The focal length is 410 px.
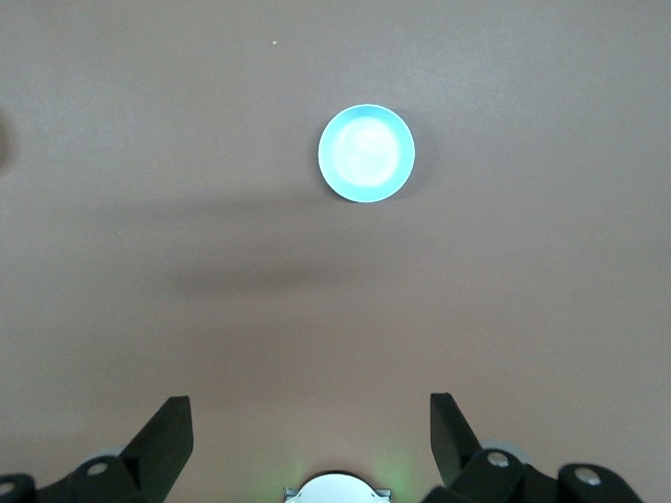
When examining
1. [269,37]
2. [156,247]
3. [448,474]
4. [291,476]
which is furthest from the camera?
[291,476]

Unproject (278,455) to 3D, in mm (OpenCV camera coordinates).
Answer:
(-103, 349, 696)

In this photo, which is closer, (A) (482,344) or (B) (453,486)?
(B) (453,486)

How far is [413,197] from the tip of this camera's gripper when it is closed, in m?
0.438

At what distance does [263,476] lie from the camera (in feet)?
2.331

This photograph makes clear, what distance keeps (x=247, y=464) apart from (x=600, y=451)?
0.591 meters

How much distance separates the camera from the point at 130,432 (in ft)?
2.290

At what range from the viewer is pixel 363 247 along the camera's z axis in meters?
0.587

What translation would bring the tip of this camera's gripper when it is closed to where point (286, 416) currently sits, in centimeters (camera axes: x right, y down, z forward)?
(-7.5, 21.3, 51.0)

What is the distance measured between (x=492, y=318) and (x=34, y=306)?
0.717 m

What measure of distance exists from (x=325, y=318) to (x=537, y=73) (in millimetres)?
440

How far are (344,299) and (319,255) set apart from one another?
0.078 meters

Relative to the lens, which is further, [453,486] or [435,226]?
[435,226]

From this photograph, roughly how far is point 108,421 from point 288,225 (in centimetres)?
47.7

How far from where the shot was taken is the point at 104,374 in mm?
668

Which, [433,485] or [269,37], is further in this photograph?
[433,485]

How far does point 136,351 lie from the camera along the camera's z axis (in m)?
0.653

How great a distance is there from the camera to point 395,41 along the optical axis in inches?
20.12

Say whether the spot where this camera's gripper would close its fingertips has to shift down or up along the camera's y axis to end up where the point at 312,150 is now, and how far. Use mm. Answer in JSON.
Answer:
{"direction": "up", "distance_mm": 200}

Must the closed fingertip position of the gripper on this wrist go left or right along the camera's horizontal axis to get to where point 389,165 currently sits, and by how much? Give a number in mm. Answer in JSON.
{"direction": "right", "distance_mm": 80}

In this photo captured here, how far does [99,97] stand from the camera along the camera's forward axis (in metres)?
0.548

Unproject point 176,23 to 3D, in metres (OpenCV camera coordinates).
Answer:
(-0.208, -0.296, 0.517)

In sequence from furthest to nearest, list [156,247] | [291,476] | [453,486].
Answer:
[291,476], [156,247], [453,486]

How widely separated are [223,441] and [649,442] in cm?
70.1

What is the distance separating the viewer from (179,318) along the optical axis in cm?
63.3

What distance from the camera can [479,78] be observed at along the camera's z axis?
518 millimetres

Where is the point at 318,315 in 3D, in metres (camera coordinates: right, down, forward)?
(-0.030, 0.096, 0.620)
